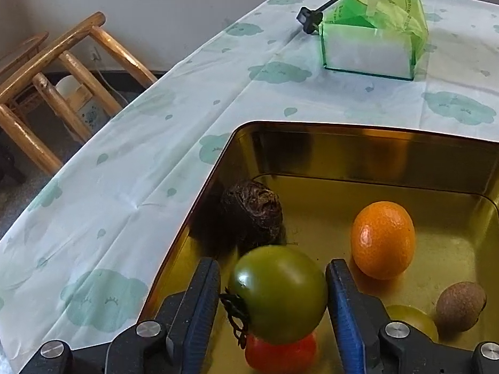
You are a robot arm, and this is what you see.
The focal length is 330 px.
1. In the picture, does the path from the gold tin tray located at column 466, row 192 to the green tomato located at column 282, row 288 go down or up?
down
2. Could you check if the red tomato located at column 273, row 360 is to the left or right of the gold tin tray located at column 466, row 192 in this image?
left
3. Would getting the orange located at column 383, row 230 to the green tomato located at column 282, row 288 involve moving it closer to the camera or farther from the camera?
closer
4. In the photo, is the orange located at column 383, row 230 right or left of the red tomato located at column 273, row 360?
right
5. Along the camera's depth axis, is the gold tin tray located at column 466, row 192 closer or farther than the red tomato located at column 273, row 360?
farther
